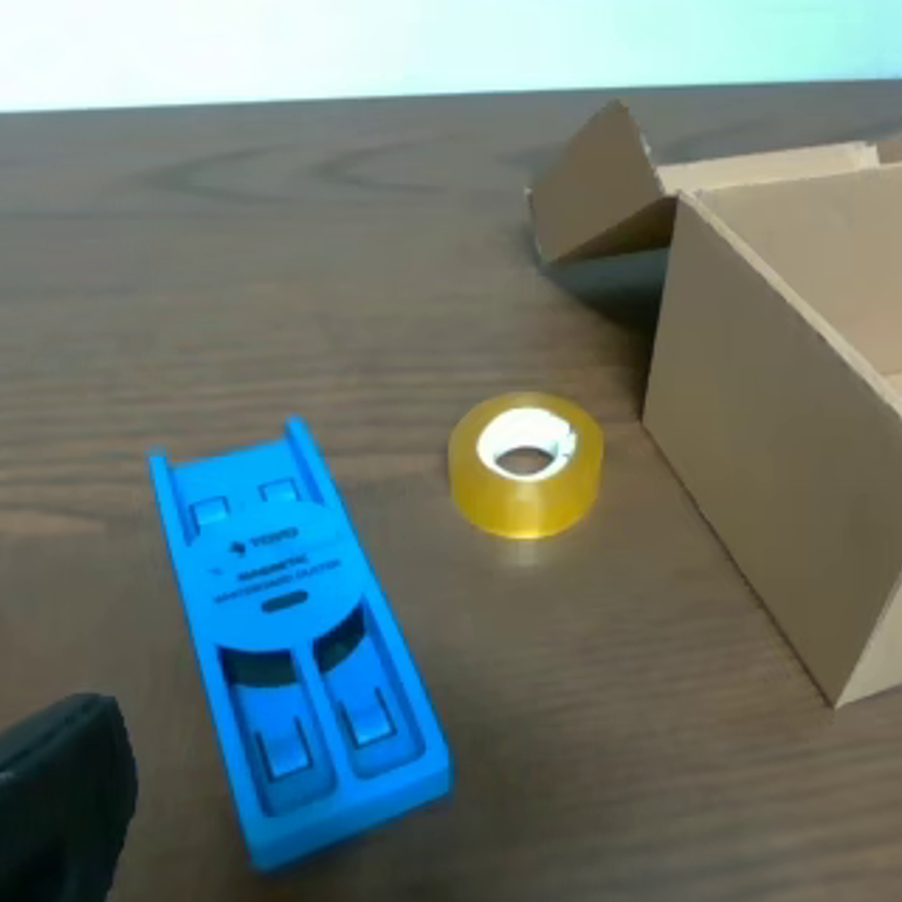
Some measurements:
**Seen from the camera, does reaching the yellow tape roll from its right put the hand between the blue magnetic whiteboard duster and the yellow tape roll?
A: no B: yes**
A

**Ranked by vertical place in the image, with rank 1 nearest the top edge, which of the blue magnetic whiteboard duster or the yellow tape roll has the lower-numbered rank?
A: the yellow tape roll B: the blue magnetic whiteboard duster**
A

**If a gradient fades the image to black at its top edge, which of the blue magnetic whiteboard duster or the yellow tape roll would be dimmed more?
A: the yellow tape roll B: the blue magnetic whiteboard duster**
A

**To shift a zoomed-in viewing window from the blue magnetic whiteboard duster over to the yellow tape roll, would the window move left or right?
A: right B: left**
A

